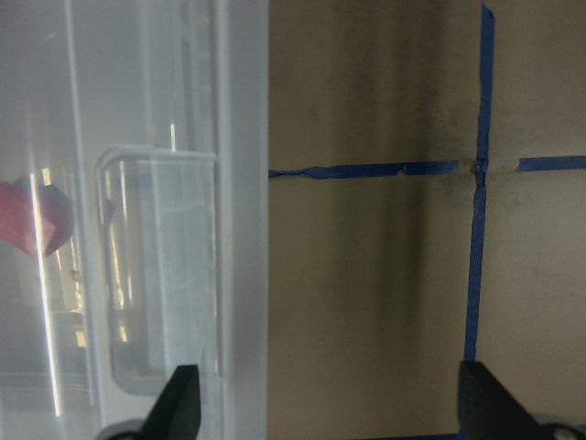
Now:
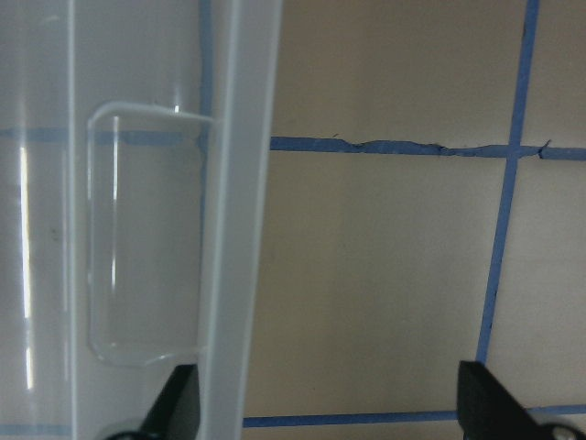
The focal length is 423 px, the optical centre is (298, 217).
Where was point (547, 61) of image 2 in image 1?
out of view
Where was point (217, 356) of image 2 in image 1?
hidden
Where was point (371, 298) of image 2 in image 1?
out of view
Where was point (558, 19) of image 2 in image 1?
out of view
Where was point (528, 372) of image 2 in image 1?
out of view
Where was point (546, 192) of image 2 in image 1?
out of view
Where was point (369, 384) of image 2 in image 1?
out of view
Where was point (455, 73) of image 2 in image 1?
out of view
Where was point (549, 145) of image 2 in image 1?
out of view
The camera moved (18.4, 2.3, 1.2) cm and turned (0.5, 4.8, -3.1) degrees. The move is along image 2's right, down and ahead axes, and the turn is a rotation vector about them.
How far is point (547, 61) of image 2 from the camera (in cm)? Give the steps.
Match in image 1: out of view, so can't triangulate
Depth by eye ≈ 33.4 cm
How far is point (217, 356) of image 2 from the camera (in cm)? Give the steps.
Match in image 1: hidden, so can't triangulate
Depth by eye ≈ 35.9 cm
